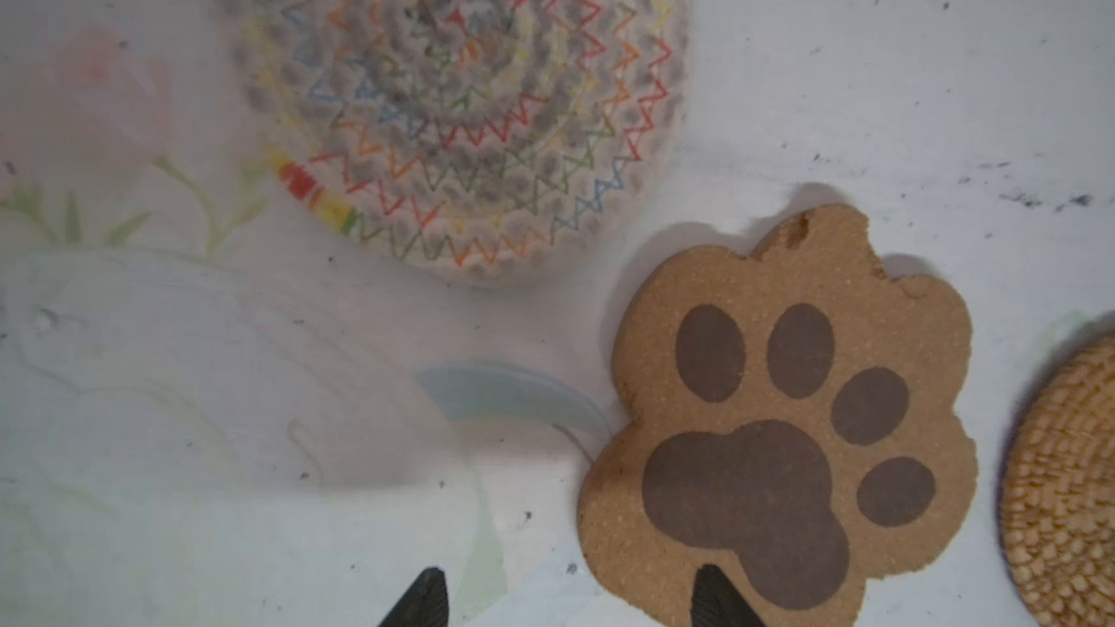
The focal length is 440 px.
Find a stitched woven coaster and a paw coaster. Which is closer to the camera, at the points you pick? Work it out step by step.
Stitched woven coaster: at (469, 104), depth ≈ 10.1 cm
Paw coaster: at (789, 466), depth ≈ 12.4 cm
Comparison: 10.1 < 12.4
Closer to the camera: stitched woven coaster
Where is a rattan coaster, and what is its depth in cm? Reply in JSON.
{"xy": [1075, 550], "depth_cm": 13.9}
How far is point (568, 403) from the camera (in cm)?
12.0
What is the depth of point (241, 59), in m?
0.09
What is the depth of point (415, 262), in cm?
10.2
